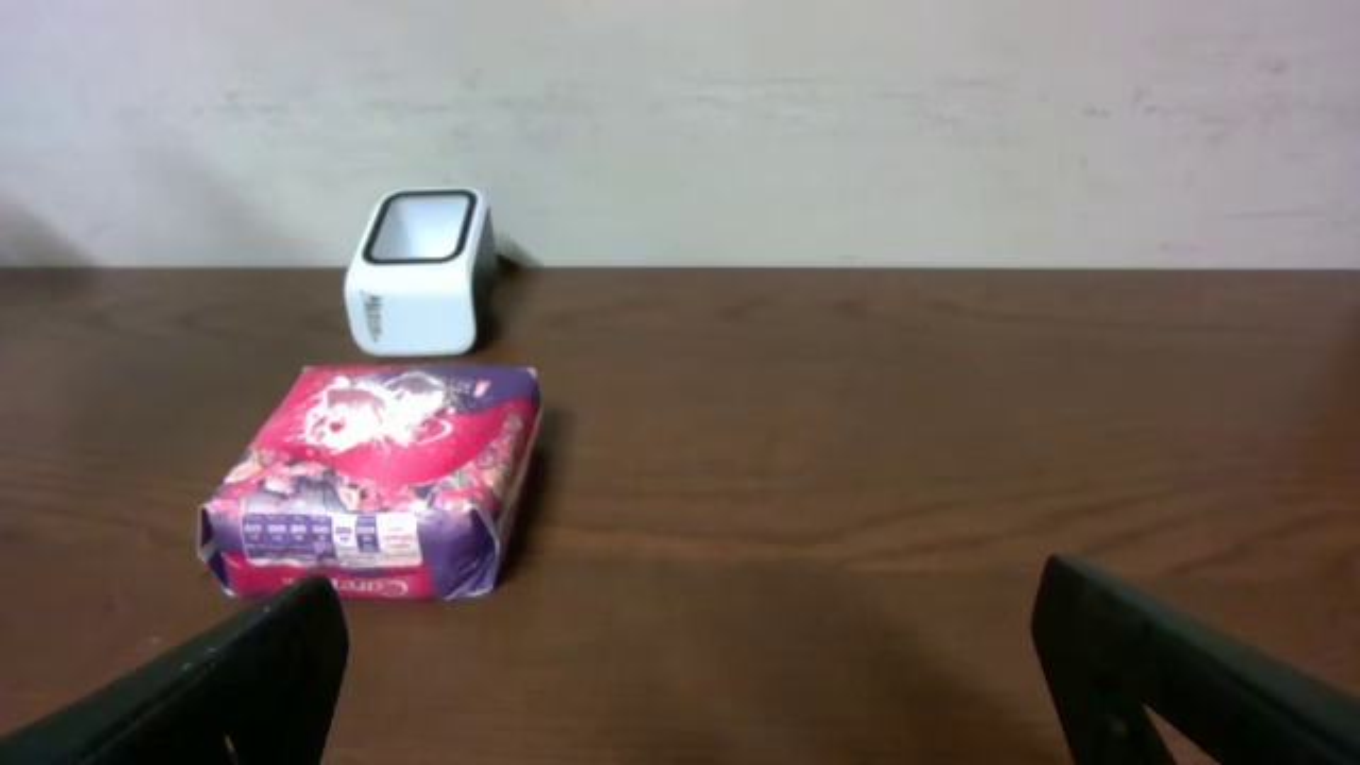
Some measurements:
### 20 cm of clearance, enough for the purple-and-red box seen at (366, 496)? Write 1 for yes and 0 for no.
1

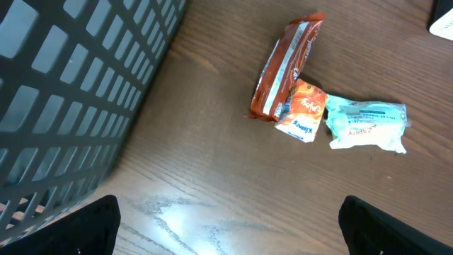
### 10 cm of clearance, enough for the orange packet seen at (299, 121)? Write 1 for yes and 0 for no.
1

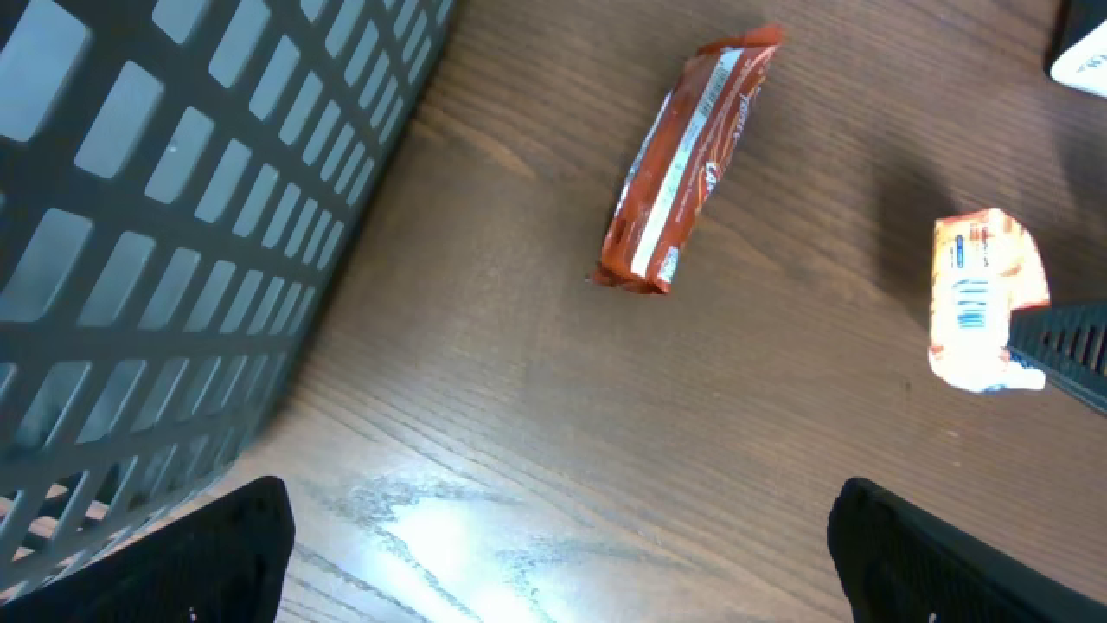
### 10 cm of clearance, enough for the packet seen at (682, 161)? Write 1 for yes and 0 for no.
1

